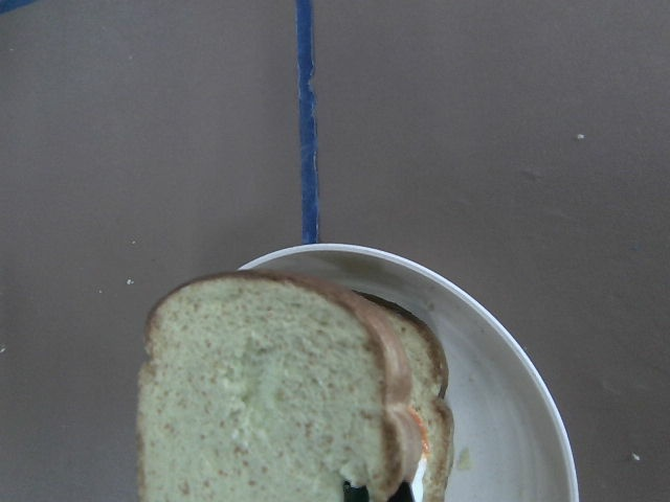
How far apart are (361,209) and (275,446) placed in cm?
12.9

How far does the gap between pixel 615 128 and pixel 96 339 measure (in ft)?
1.022

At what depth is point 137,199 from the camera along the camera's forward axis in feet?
0.985

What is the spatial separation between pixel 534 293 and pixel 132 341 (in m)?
0.233

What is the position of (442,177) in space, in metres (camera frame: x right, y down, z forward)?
(0.050, -0.034, 0.231)

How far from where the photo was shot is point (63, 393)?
1.052ft

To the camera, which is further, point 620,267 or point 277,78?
point 277,78

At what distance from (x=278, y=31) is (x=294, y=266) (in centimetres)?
13.3

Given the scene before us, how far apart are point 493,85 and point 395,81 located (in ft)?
0.155

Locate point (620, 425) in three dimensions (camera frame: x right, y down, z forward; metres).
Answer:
(0.118, 0.073, 0.201)

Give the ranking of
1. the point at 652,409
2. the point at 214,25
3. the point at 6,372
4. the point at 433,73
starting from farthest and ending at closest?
1. the point at 6,372
2. the point at 214,25
3. the point at 433,73
4. the point at 652,409

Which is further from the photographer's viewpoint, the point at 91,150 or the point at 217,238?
the point at 91,150

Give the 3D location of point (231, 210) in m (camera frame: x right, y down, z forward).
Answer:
(-0.059, -0.022, 0.274)

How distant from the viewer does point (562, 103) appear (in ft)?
0.697

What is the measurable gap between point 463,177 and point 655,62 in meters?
0.089

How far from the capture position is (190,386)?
0.162 metres

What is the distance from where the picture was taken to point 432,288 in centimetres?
21.0

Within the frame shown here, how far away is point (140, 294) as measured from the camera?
298mm

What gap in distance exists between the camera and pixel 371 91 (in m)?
0.245

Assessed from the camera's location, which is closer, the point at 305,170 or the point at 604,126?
the point at 604,126

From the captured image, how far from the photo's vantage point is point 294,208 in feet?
0.850

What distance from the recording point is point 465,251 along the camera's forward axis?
22.6 cm

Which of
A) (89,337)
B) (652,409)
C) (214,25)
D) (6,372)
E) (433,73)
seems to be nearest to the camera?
(652,409)
